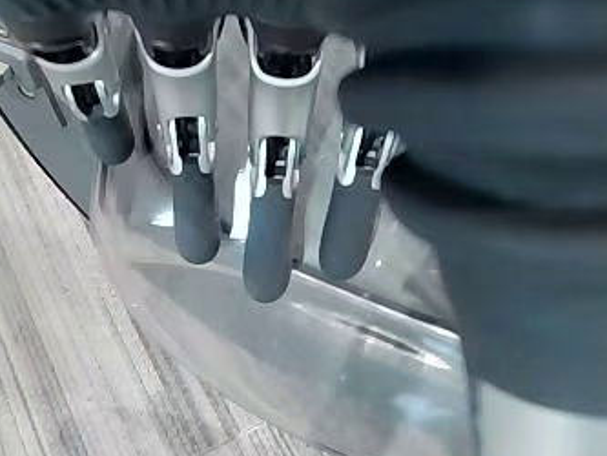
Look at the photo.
sensor-to-spot at pixel (277, 433) distance: 54.8 centimetres.
depth of the spot at pixel (99, 41): 10.3 centimetres.
farther of the spot at pixel (121, 26) and the spot at pixel (163, 150): The spot at pixel (163, 150).
range the spot at pixel (277, 433) to the spot at pixel (163, 150): 45.6 centimetres.
the spot at pixel (144, 413) camera distance: 54.4 centimetres.
measured depth of the spot at pixel (203, 205): 15.0 centimetres.
